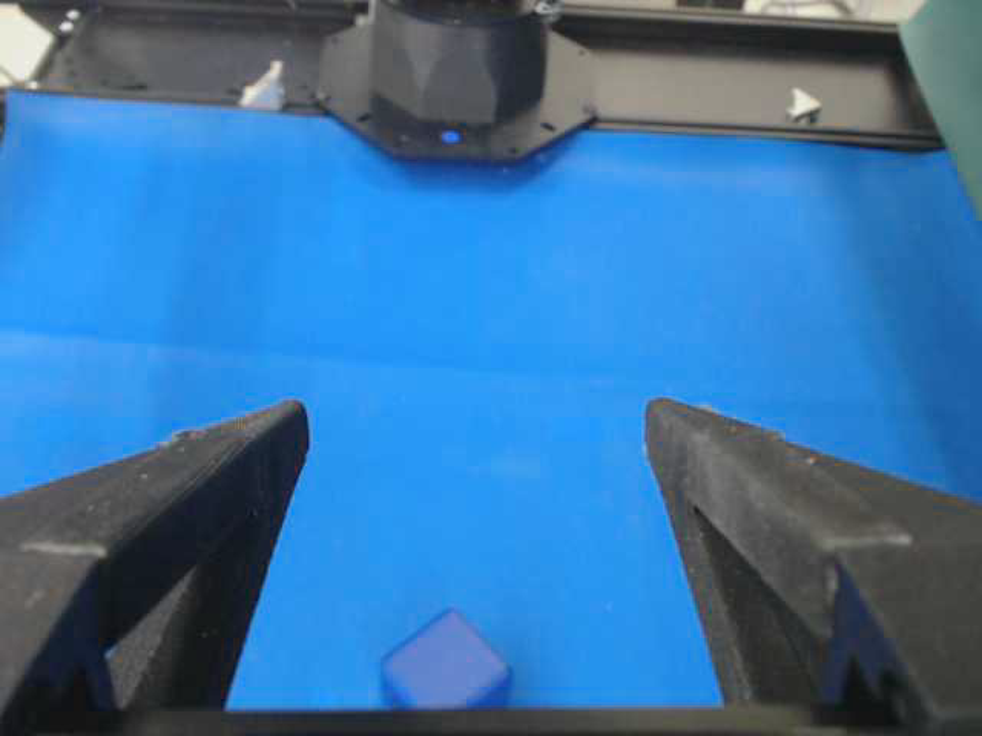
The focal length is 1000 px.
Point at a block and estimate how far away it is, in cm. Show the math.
Location: (445, 666)
Edges: (382, 659), (504, 659)
Size in the image = 504 - 382 = 122 px
Real size ≈ 4.8 cm
Depth = focal length · real size / size in the image = 1000 · 4.8 / 122 = 39.3 cm
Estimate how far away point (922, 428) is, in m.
0.55
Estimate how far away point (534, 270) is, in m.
0.61
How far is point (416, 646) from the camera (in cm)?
39.8
